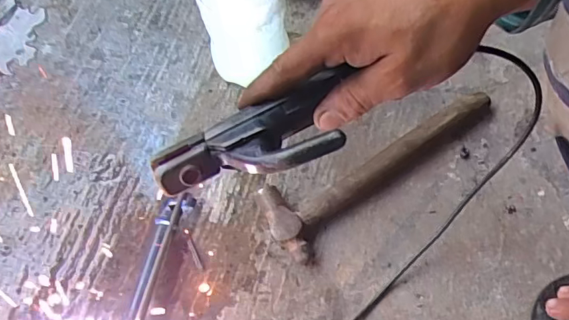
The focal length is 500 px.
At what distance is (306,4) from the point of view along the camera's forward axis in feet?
2.163

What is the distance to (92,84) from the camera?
623 millimetres

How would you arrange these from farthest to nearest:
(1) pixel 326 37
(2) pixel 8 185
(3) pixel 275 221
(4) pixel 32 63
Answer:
(4) pixel 32 63 → (2) pixel 8 185 → (3) pixel 275 221 → (1) pixel 326 37

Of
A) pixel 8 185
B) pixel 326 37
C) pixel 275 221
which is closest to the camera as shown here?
pixel 326 37

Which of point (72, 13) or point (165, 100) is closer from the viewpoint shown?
point (165, 100)

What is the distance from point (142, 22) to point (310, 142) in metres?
0.461

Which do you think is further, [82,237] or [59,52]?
[59,52]

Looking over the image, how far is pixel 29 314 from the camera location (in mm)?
507

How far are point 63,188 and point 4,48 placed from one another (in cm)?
23.1

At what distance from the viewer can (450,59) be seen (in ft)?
0.913

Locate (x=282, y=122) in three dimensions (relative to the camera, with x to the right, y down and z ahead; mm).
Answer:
(-2, -24, 319)

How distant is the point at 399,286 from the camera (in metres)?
0.502

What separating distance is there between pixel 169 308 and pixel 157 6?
401 mm

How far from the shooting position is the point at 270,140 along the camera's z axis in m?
0.307

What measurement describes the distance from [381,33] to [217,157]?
0.126 metres

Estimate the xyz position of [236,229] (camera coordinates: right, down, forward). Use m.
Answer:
(-0.052, 0.075, 0.538)

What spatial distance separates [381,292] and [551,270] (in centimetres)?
17.3

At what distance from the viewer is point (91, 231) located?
21.29 inches

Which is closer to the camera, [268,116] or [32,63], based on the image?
[268,116]

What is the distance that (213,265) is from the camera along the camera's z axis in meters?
0.522

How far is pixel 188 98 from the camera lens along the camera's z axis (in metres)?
0.610

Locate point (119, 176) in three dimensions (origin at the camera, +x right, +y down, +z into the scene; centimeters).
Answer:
(-18.8, 1.9, 56.5)

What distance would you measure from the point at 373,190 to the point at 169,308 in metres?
0.250
